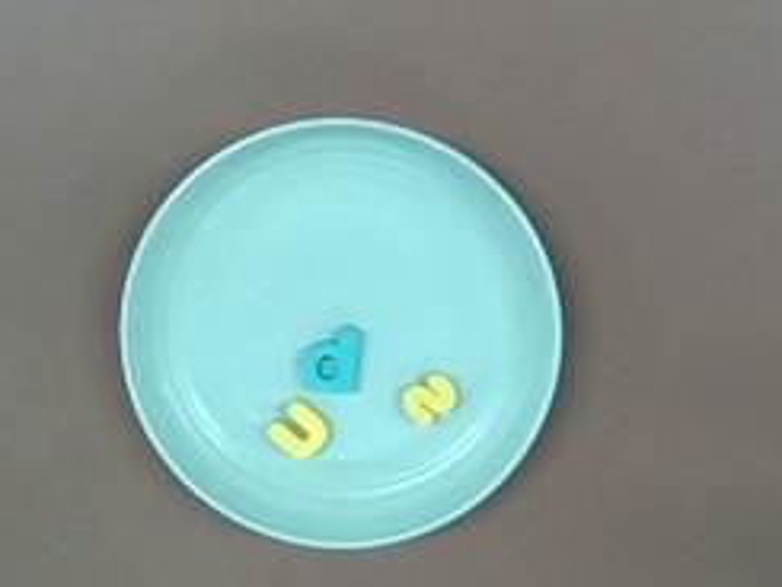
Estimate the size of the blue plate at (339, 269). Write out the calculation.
Actual size ≈ 19.7 cm
Edge pixels: (122, 333), (560, 333)
Apparent size = 560 − 122 = 438 px
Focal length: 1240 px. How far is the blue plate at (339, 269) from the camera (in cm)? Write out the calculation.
Depth = focal length × actual size ÷ apparent size = 1240 × 19.7 ÷ 438 = 55.8 cm
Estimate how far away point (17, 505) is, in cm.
59.5
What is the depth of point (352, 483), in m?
0.583
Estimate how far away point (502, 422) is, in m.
0.571
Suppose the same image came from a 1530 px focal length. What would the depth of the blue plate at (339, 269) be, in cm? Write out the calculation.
Depth = focal length × actual size ÷ apparent size = 1530 × 19.7 ÷ 438 = 68.8 cm
